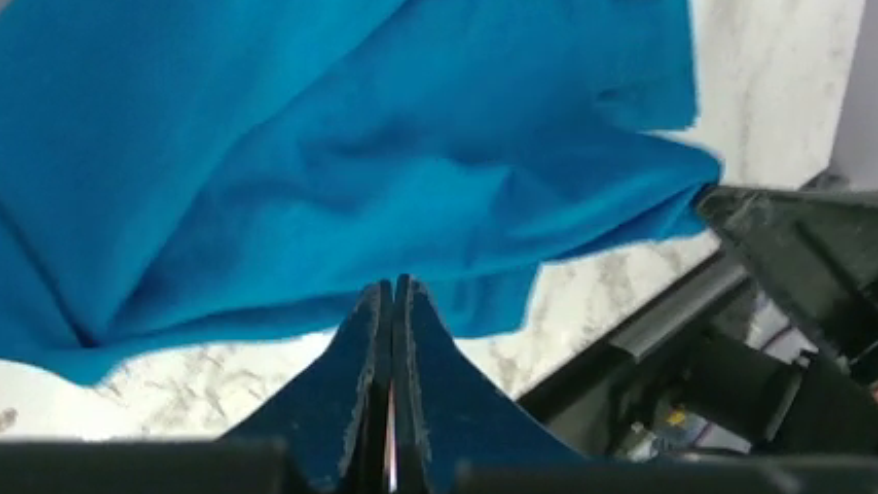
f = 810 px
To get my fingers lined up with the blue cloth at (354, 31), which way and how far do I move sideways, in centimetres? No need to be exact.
1 centimetre to the left
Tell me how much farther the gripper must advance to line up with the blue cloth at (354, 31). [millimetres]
102 millimetres
